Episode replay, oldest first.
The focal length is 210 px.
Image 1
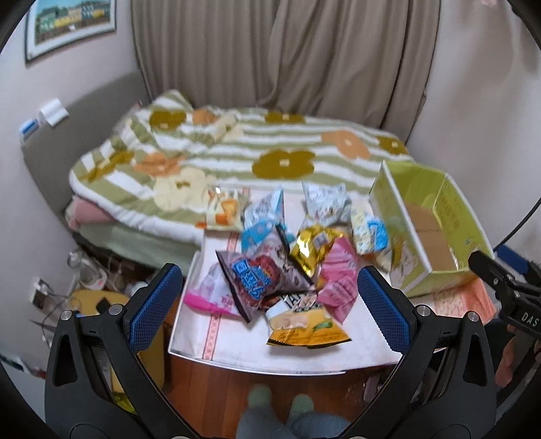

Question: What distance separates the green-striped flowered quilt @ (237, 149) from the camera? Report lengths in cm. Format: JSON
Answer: {"value_cm": 102.7}

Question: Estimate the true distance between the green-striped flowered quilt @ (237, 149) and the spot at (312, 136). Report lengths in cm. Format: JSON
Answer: {"value_cm": 41.9}

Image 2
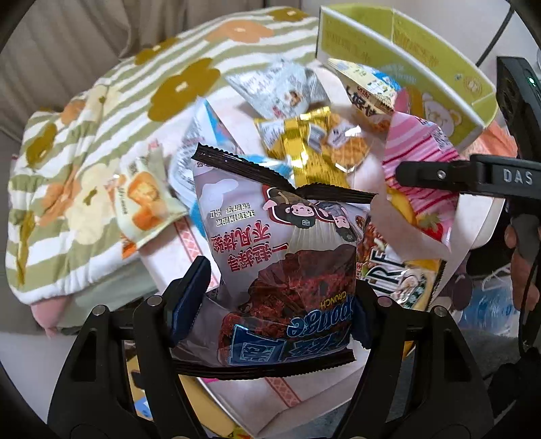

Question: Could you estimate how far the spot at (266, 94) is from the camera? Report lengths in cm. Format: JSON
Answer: {"value_cm": 23.8}

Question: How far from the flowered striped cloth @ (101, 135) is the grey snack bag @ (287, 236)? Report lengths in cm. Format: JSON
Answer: {"value_cm": 84.1}

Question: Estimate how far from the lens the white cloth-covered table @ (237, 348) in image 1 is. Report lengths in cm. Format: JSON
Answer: {"value_cm": 27.6}

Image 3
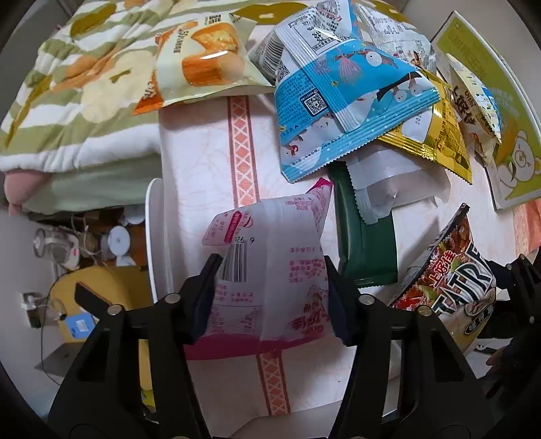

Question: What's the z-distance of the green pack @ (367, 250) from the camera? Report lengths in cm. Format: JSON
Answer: {"value_cm": 13.0}

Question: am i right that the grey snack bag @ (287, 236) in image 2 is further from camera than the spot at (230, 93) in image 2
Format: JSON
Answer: {"value": false}

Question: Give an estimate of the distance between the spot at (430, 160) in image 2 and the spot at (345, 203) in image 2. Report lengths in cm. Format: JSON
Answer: {"value_cm": 8.6}

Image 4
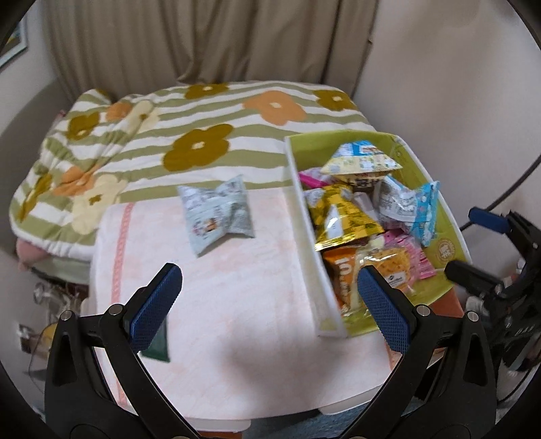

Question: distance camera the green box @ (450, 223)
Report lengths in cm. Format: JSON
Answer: {"value_cm": 25.2}

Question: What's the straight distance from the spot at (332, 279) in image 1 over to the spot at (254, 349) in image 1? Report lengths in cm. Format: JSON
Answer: {"value_cm": 16.9}

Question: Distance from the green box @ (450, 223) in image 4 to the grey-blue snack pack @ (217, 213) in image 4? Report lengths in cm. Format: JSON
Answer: {"value_cm": 39.6}

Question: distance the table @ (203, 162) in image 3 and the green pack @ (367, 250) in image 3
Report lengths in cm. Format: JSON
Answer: {"value_cm": 13.0}

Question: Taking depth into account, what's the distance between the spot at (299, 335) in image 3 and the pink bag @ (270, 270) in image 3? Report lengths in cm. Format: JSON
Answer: {"value_cm": 4.6}

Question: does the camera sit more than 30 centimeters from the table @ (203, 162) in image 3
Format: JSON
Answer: {"value": false}

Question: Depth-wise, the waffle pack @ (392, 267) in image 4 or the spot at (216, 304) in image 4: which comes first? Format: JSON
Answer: {"value": "waffle pack @ (392, 267) in image 4"}

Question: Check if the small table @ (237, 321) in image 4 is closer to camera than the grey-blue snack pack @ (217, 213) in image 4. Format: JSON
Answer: {"value": true}

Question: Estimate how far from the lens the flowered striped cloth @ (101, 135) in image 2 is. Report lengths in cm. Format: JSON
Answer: {"value_cm": 54.5}

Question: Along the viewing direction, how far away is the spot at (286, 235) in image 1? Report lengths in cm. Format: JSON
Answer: {"value_cm": 34.5}

